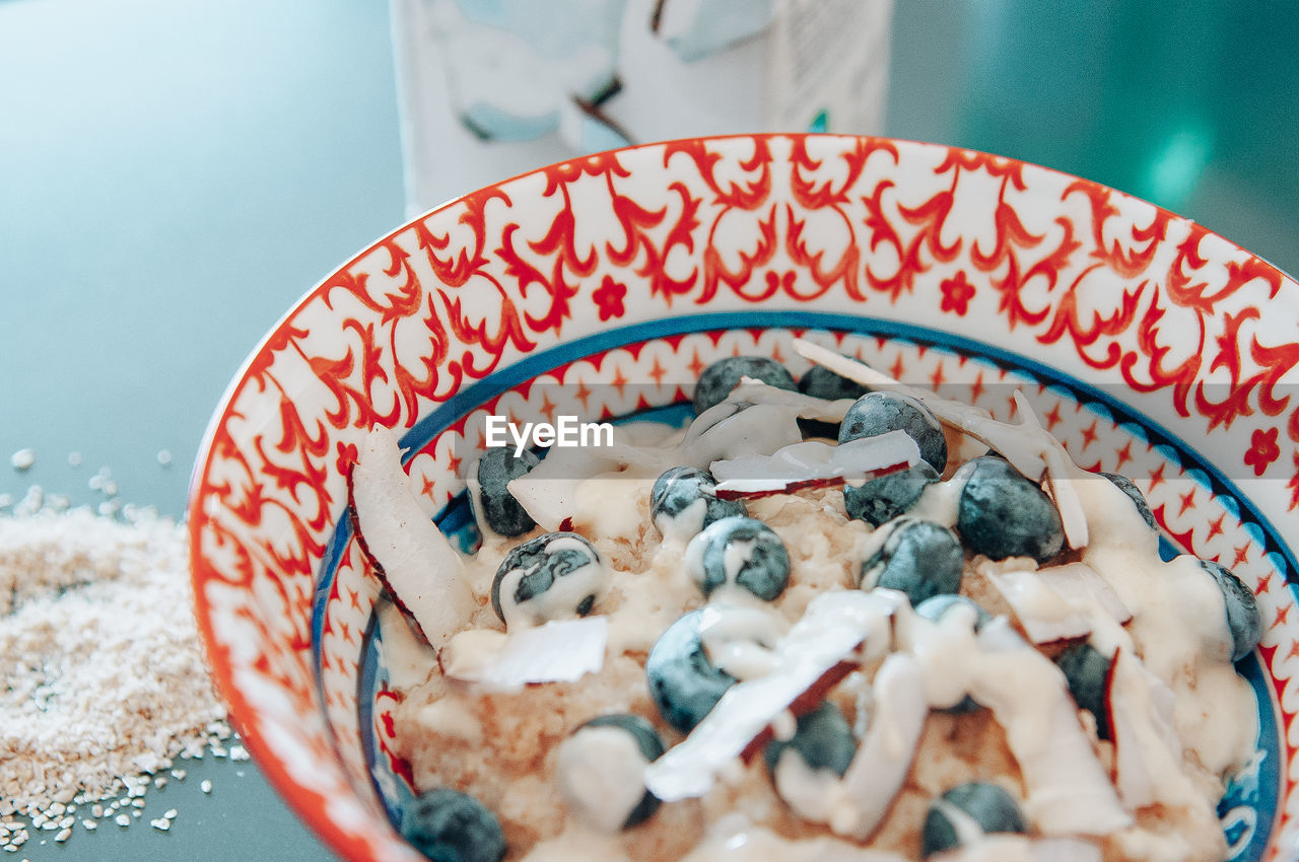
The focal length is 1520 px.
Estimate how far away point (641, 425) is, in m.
0.24
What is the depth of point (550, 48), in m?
0.25
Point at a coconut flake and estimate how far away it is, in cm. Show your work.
Position in the image: (986, 430)
Edges: (794, 339), (1085, 518)
Size in the image = sqrt((1085 - 794)^2 + (518 - 339)^2) = 342 px
Actual size: about 4.7 cm
Depth = focal length * actual size / size in the image = 1520 * 4.7 / 342 = 20.9 cm
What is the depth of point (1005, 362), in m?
0.23
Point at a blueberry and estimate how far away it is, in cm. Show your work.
Position in the image: (683, 674)
Edges: (681, 618), (689, 731)
Size in the image = sqrt((689 - 681)^2 + (731 - 618)^2) = 113 px
Actual size: about 1.3 cm
Depth = focal length * actual size / size in the image = 1520 * 1.3 / 113 = 17.5 cm
